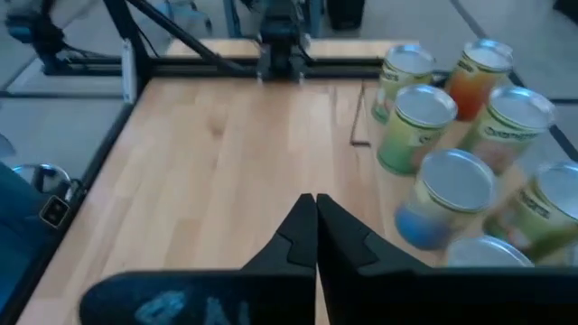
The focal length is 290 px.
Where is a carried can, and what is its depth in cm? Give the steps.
Location: (517, 117)
Opposite edges: (484, 110), (530, 142)
Size in the image = sqrt((530 - 484)^2 + (142 - 110)^2) = 56 px
Actual size ≈ 6.0 cm
Depth = focal length * actual size / size in the image = 290 * 6.0 / 56 = 31.1 cm
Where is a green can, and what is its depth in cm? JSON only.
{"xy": [535, 221], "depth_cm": 27.0}
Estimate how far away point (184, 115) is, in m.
0.69
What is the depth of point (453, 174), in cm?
27.4
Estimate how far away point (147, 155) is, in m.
0.61
